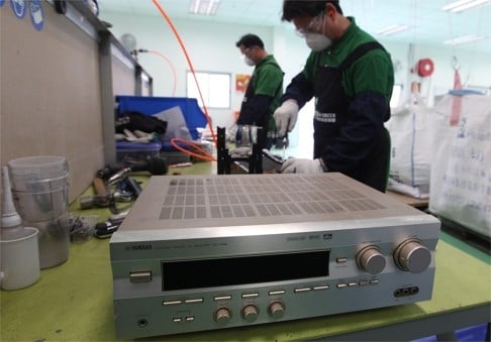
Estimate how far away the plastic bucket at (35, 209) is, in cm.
53.9
